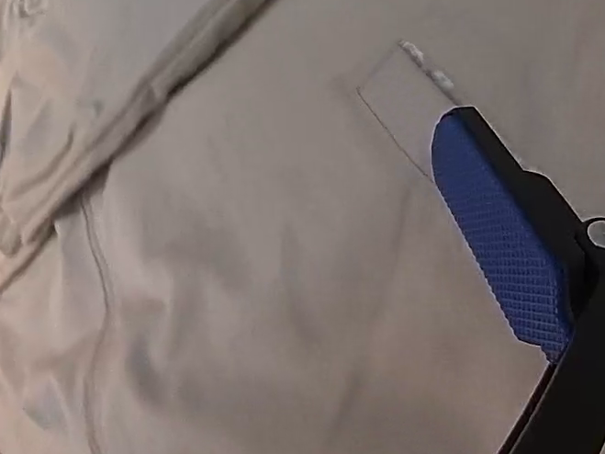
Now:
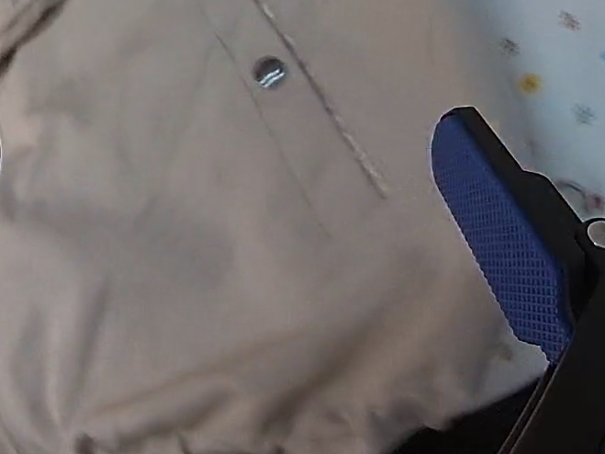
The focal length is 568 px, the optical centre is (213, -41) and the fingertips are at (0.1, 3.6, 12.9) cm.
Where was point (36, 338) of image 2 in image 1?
out of view
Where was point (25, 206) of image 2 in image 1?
[169, 383]
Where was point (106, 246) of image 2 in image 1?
[299, 439]
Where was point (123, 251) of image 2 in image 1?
[321, 445]
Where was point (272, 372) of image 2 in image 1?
out of view
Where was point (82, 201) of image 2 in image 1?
[251, 383]
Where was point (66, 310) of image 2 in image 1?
out of view
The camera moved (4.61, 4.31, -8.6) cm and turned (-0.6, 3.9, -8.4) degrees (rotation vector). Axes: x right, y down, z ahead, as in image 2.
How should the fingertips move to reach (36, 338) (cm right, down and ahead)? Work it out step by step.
In image 1: out of view, so can't triangulate
Estimated depth ≈ 22.8 cm
Right of the camera ≈ -8.9 cm
Down from the camera ≈ 19.0 cm
Offset = (right, down, depth) − fingertips = (-8.9, 19.0, 22.8) − (0.1, 3.6, 12.9) = (-9.0, 15.4, 9.9) cm
Between the fingers? no
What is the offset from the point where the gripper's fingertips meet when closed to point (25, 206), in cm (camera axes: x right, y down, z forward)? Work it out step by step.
In image 1: (169, 383)
Lens distortion: too large to triangulate
Estimated depth ≈ 28.4 cm
Right of the camera ≈ -10.5 cm
Down from the camera ≈ 13.8 cm
Offset = (right, down, depth) − fingertips = (-10.5, 13.8, 28.4) − (0.1, 3.6, 12.9) = (-10.6, 10.2, 15.5) cm
Between the fingers? no
